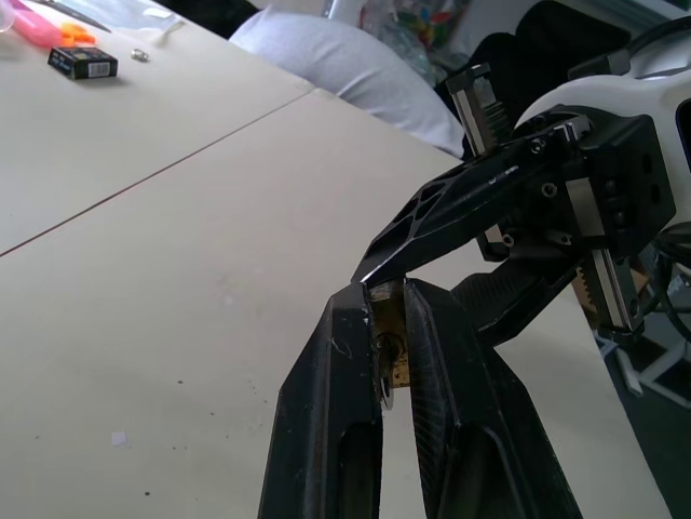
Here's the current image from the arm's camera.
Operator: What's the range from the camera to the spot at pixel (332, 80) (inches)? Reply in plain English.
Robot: The camera is 28.8 inches from the spot at pixel (332, 80).
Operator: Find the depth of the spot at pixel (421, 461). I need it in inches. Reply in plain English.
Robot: Around 2.8 inches.
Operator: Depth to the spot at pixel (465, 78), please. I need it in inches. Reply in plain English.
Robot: 5.8 inches, roughly.
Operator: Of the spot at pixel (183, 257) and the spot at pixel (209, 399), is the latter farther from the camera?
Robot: No
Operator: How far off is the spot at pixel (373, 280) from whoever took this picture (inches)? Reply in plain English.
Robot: About 4.1 inches from the camera.
